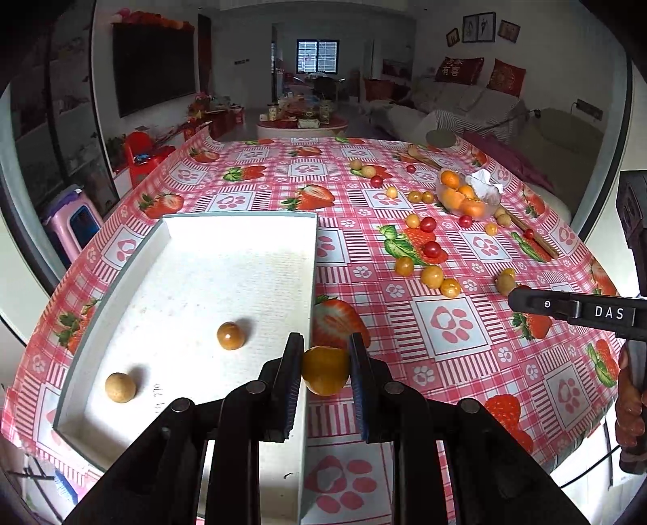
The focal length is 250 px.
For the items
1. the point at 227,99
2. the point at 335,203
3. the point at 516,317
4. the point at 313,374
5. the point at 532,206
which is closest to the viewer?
the point at 313,374

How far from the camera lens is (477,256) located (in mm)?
299

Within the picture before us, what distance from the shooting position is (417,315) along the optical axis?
0.748 feet

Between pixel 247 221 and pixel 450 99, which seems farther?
pixel 450 99

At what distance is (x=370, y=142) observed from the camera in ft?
2.094

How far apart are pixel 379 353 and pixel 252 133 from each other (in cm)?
353.7

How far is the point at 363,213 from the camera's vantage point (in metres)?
0.352

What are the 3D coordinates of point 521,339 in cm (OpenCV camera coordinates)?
(21.3, 6.9, 20.5)

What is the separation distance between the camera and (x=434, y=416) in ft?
0.223

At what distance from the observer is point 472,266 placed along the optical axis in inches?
11.13

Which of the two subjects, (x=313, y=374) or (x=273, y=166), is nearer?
(x=313, y=374)

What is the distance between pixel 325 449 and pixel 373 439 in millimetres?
103

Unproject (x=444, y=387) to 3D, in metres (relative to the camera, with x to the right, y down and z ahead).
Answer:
(0.098, 0.092, 0.175)

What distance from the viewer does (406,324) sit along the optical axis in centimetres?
22.1

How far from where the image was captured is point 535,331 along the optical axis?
8.26 inches

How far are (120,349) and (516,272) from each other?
1.592ft

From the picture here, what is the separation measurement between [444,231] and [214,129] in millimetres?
3404
